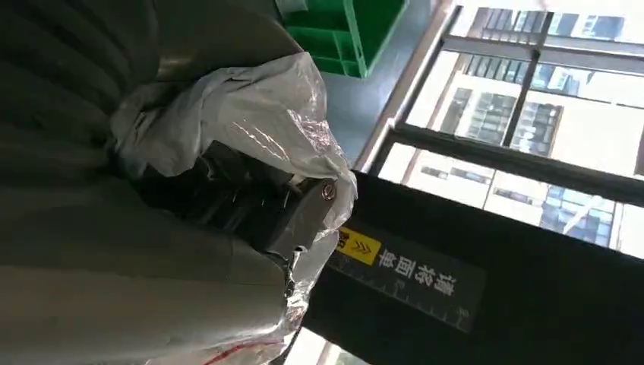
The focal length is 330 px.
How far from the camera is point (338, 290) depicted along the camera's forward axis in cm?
27.9

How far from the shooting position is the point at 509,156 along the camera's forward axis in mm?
2548

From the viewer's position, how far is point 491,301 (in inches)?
9.59

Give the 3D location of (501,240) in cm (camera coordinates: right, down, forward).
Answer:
(14.2, 4.4, 26.0)

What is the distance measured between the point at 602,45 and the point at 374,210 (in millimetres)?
3573

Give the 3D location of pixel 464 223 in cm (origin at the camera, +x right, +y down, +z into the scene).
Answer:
(11.7, 3.2, 27.4)

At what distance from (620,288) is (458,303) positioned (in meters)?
0.107

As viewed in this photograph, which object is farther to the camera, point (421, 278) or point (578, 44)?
point (578, 44)

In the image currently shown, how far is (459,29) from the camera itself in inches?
128.43

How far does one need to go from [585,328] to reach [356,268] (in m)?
0.164

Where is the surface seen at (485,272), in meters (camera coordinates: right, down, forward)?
(0.125, 0.068, 0.253)

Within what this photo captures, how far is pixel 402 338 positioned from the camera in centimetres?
25.0

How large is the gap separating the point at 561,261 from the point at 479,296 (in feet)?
0.214

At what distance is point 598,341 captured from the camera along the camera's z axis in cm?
21.7

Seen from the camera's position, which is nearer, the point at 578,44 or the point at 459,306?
the point at 459,306

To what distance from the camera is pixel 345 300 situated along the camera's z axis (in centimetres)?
27.4

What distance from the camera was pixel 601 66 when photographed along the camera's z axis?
2695mm

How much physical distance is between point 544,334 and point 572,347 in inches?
0.67

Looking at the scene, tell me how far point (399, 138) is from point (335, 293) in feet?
8.895

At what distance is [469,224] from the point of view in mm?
272
